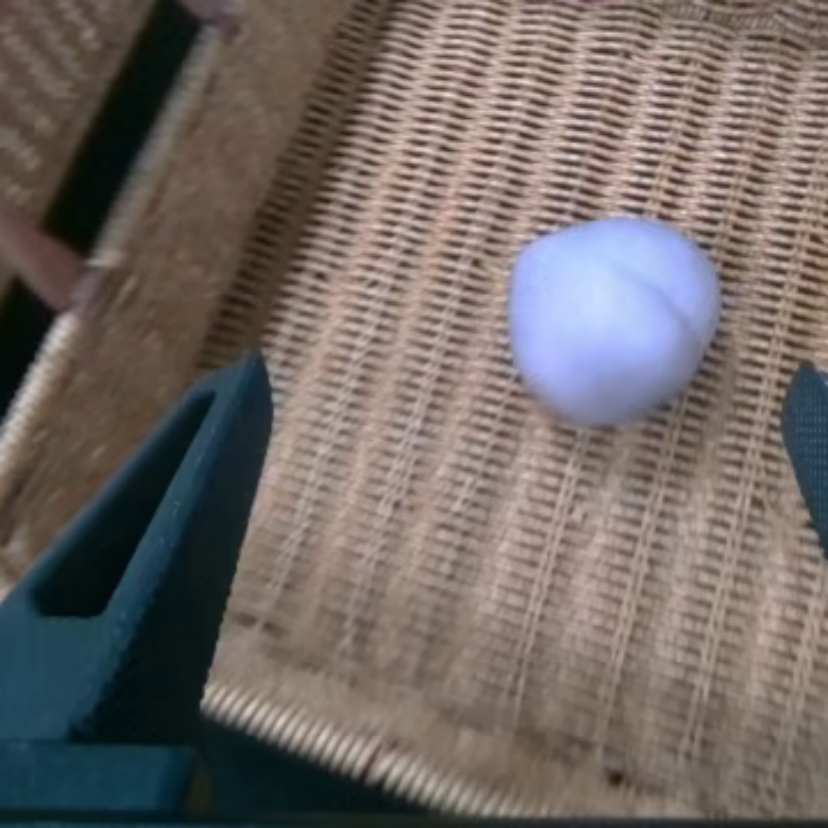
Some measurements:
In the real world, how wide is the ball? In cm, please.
Approximately 6.4 cm
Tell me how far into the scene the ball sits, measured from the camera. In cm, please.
Approximately 22.0 cm
